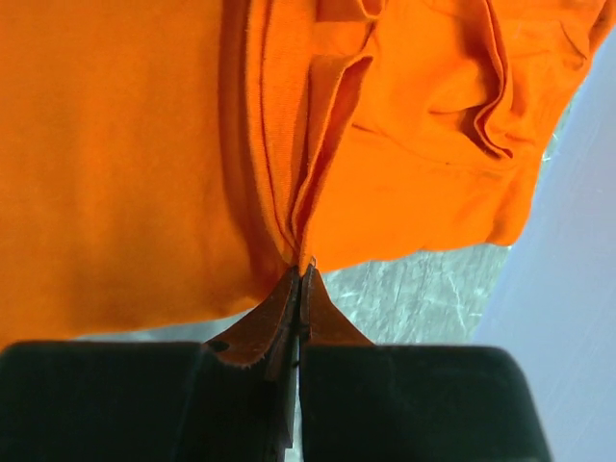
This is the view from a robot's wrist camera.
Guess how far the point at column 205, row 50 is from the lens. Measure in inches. Roughly 5.2 inches from the viewpoint.
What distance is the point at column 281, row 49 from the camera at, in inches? About 5.3 inches from the camera.
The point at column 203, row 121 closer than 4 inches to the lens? No.
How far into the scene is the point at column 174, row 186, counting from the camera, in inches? That's 5.7 inches.
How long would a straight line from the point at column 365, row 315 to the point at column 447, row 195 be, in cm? Somewhere around 10.2 centimeters.
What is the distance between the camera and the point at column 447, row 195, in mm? About 249 millimeters.
